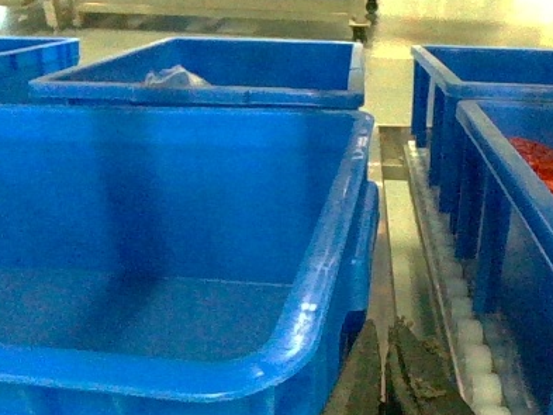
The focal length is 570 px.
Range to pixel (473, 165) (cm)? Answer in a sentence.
Measured from the camera, pixel (473, 165) is 52.6 cm away.
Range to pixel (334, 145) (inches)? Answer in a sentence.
The estimated depth of pixel (334, 145) from the camera is 17.7 in.
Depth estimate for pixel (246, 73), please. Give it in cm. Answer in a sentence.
The camera sees pixel (246, 73) at a depth of 103.6 cm.
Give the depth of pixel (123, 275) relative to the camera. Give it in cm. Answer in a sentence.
The depth of pixel (123, 275) is 54.4 cm.
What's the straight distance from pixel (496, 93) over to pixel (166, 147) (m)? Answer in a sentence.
The distance from pixel (496, 93) to pixel (166, 147) is 0.329 m.
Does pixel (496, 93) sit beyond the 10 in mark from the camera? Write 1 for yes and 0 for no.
1
